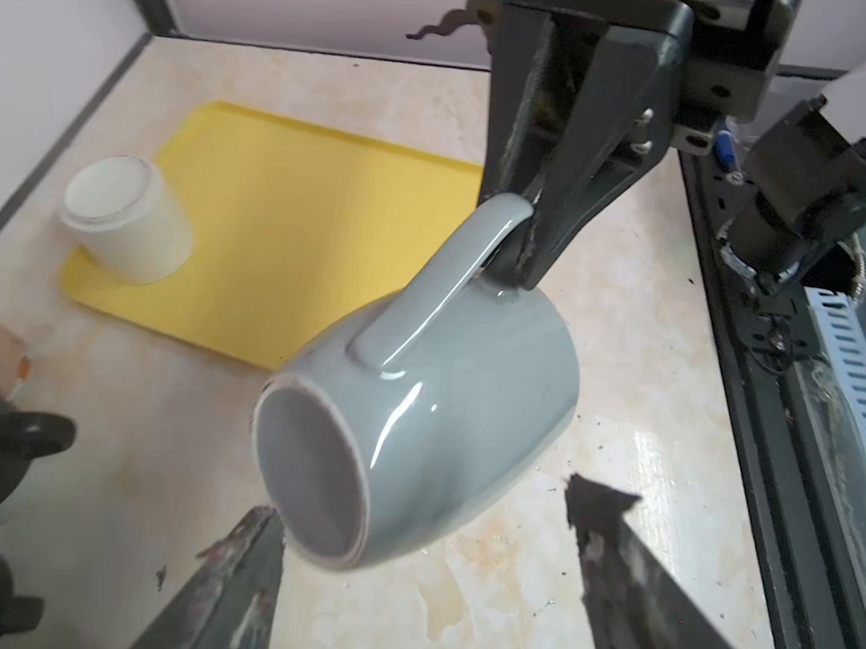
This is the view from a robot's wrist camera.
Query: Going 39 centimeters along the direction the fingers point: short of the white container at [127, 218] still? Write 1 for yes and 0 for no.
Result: 0
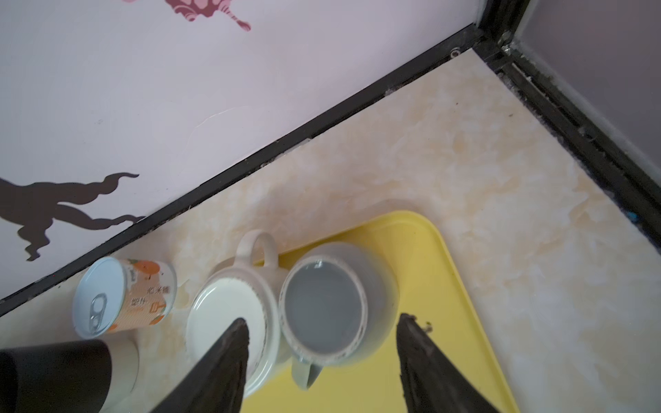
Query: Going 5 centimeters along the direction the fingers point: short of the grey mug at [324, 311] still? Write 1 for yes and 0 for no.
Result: 0
